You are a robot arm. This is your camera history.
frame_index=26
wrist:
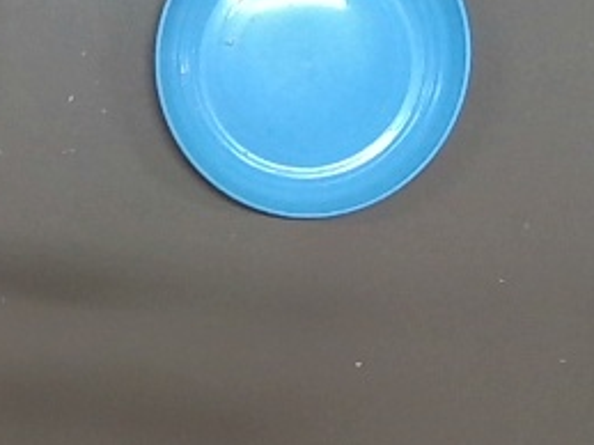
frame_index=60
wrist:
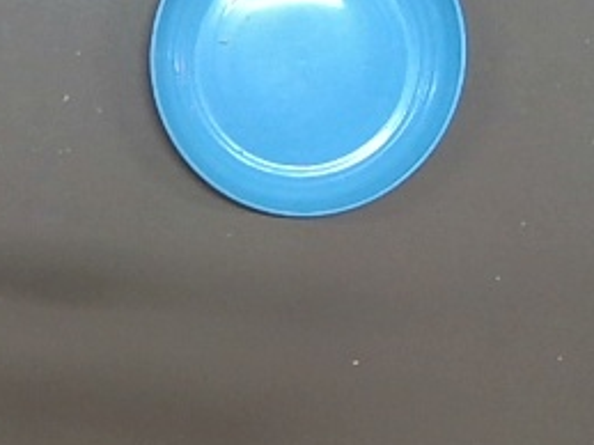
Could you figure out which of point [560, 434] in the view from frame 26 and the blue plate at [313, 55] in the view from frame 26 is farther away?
Point [560, 434] in the view from frame 26
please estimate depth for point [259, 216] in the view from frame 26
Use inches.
Approximately 23.9 inches
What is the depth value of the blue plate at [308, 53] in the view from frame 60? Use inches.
Approximately 23.0 inches
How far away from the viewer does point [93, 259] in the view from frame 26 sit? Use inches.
Approximately 23.2 inches
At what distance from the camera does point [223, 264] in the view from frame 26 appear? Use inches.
Approximately 23.9 inches
